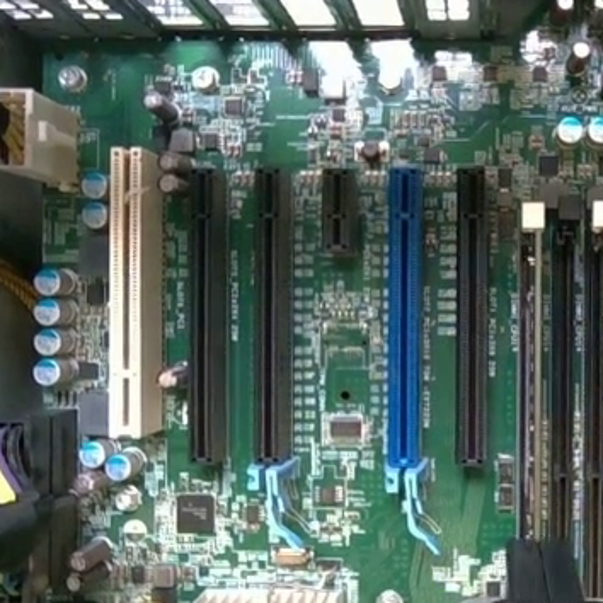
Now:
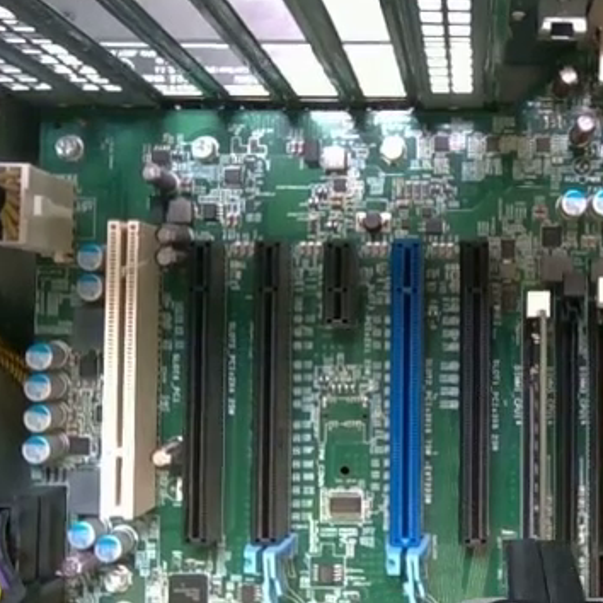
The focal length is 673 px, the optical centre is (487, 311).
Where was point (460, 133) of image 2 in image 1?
[458, 63]
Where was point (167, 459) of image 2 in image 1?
[173, 381]
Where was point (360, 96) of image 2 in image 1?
[358, 25]
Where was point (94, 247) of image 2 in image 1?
[98, 176]
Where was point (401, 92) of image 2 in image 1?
[398, 21]
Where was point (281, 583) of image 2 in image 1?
[284, 502]
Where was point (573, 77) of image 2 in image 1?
[569, 4]
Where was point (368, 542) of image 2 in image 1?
[368, 465]
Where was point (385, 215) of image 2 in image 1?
[384, 144]
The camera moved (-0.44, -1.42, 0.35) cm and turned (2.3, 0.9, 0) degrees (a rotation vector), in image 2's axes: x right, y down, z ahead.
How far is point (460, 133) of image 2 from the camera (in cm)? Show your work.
In image 1: (458, 63)
Lens distortion: small
Without the rotation = (458, 63) rotated by (-2.3, -0.9, 0) degrees = (448, 93)
Shift in y = 93 - 133 = -40 px
Pixels from centre = 93 - 311 = -218 px
Depth = (focal length * move down - pixels from centre * move ahead) / shift = (673 * (-1.42) - (-218) * 0.35) / (-40) = (-955.66 - (-76.3)) / (-40) = -879.36 / (-40) = 22.0 cm
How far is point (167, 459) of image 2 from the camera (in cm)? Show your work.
In image 1: (173, 381)
Lens distortion: small
Without the rotation = (173, 381) rotated by (-2.3, -0.9, 0) degrees = (158, 409)
Shift in y = 409 - 459 = -50 px
Pixels from centre = 409 - 311 = 98 px
Depth = (focal length * move down - pixels from centre * move ahead) / shift = (673 * (-1.42) - 98 * 0.35) / (-50) = (-955.66 - 34.3) / (-50) = -989.96 / (-50) = 19.8 cm
